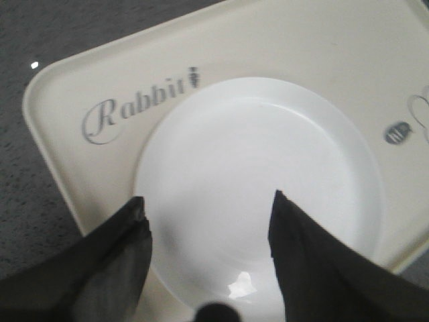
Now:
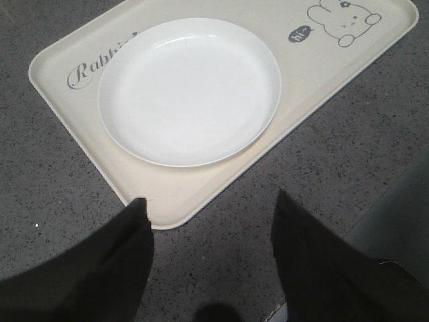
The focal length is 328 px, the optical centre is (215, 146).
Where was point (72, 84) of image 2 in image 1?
[89, 134]
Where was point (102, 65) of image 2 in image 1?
[140, 111]
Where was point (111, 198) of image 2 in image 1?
out of view
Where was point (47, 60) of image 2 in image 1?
[54, 79]
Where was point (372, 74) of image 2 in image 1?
out of view
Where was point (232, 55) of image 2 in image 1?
[319, 144]
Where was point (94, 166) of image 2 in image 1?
hidden
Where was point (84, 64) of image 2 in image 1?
[112, 102]
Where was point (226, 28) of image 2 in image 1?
[320, 106]
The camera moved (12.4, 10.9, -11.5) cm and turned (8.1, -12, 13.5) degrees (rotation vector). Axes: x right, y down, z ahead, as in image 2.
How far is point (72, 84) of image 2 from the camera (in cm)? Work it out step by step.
Same point in image 1: (89, 134)
Lens distortion: small
Corrected for the turn = (89, 134) rotated by (-8.1, 12, -13.5) degrees = (168, 200)
Shift in y = 200 - 84 = 116 px
Pixels from centre = 200 - 146 = 54 px
Depth = (focal length * move down - pixels from centre * move ahead) / shift = (328 * 10.9 - 54 * (-11.5)) / 116 = (3575.2 - (-621)) / 116 = 4196.2 / 116 = 36.2 cm
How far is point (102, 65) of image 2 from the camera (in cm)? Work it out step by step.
Same point in image 1: (140, 111)
Lens distortion: small
Corrected for the turn = (140, 111) rotated by (-8.1, 12, -13.5) degrees = (209, 168)
Shift in x = 209 - 102 = 107 px
Pixels from centre = 209 - 215 = -6 px
Depth = (focal length * move right - pixels from centre * move ahead) / shift = (328 * 12.4 - (-6) * (-11.5)) / 107 = (4067.2 - 69) / 107 = 3998.2 / 107 = 37.4 cm
